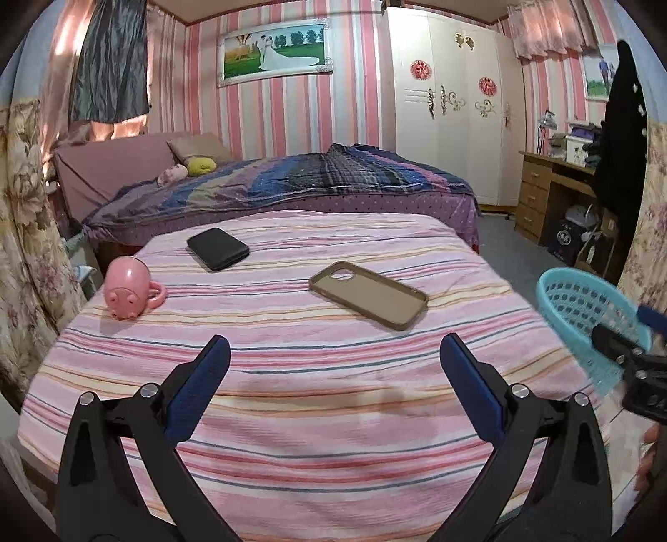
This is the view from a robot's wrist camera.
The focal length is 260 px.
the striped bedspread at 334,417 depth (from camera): 17.6 cm
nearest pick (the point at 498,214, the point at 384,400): the point at 384,400
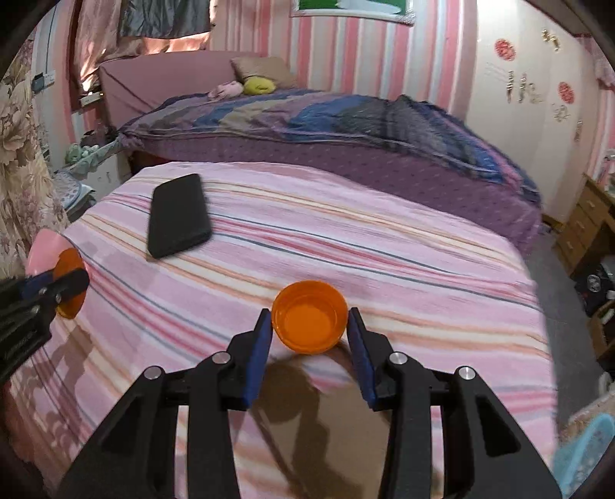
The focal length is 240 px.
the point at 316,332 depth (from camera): 11.6 cm
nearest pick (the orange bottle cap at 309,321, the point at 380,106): the orange bottle cap at 309,321
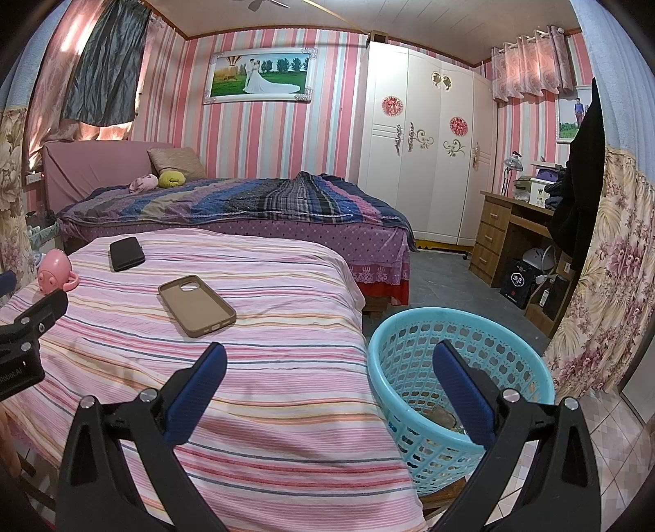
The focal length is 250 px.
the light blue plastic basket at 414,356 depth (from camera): 36.6 cm
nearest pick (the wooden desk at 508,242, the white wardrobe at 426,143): the wooden desk
